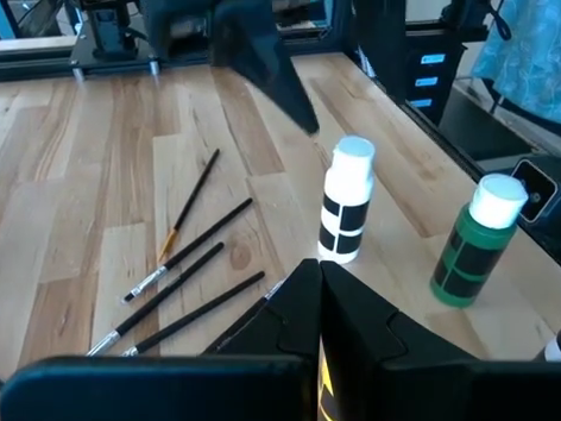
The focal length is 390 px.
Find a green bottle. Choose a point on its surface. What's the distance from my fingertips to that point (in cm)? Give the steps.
Where the fingertips would meet: at (319, 284), depth ≈ 11.0 cm
Green bottle: at (484, 231), depth ≈ 23.2 cm
Forward = object depth − fingertip depth = 23.2 − 11.0 = 12.2 cm
Right of the fingertips ≈ 11.1 cm
Down from the fingertips ≈ -1.1 cm
Straight-line distance = √(forward² + right² + down²) = √(12.2² + 11.1² + (-1.1)²) = 16.5 cm
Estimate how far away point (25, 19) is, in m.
1.545
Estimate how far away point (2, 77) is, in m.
0.546
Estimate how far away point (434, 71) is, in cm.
70.1
